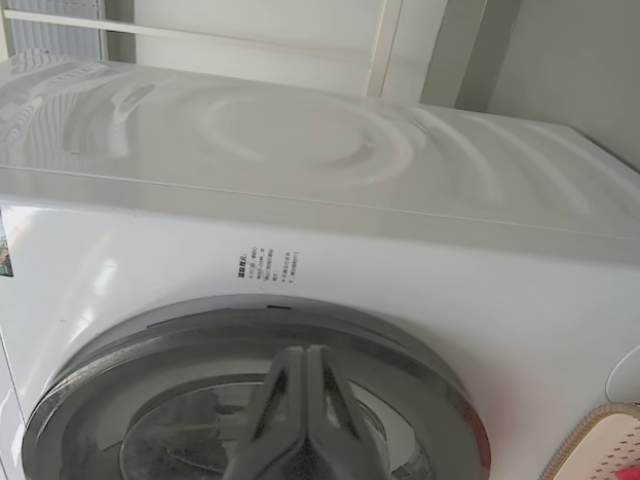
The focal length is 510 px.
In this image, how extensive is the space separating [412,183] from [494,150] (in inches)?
7.20

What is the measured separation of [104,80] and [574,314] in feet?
1.966

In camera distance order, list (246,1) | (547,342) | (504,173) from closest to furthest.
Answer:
(547,342)
(504,173)
(246,1)

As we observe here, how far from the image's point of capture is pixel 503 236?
1.415 ft

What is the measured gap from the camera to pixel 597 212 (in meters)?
0.505

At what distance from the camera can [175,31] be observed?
3.749 feet

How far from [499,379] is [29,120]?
1.736 ft

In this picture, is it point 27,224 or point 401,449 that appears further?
point 401,449

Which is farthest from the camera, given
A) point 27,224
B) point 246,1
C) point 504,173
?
point 246,1

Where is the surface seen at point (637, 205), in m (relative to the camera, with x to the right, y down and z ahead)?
(0.323, -0.035, 0.537)

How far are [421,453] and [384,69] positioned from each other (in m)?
0.890

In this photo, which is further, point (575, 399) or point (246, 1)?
point (246, 1)

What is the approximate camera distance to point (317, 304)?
0.420 m

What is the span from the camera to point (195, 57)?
1.180 meters

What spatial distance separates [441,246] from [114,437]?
365 mm

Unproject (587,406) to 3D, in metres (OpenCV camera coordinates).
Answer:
(0.264, 0.166, 0.504)

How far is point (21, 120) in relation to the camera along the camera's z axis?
1.636 feet

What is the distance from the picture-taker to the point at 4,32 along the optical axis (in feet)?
3.326

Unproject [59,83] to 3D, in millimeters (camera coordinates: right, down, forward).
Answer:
(-321, -191, 611)

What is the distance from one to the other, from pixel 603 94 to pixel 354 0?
0.605m

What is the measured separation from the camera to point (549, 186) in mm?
547

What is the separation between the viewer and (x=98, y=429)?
45.8 cm

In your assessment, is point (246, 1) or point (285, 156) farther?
point (246, 1)
